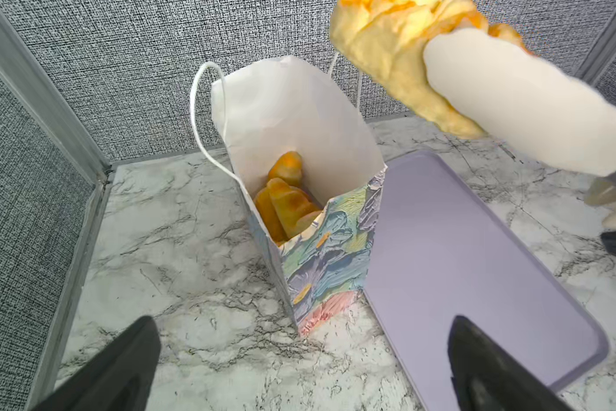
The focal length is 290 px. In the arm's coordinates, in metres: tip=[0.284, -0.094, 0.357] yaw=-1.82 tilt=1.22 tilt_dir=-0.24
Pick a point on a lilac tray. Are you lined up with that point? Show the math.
Lilac tray: pixel (450, 264)
Spot straight below the gripper: below the image
Gap right in the image ≈ 0.229 m
Gap up in the image ≈ 0.181 m
Image right, in the arm's axes = (cos(yaw), sin(yaw)) = (cos(-1.82), sin(-1.82)) = (-0.247, -0.969)
Image up, in the arm's axes = (-sin(yaw), cos(yaw)) = (0.969, -0.247)
Move = gap right × image right + gap up × image up = 0.229 × (-0.247, -0.969) + 0.181 × (0.969, -0.247) = (0.119, -0.267) m
Goal = tip + move = (0.284, -0.094) + (0.119, -0.267) = (0.403, -0.361) m
Length of the move = √(0.119² + (-0.267)²) = 0.292 m
Lined up (within 0.02 m)? 0.292 ≥ 0.02, so no
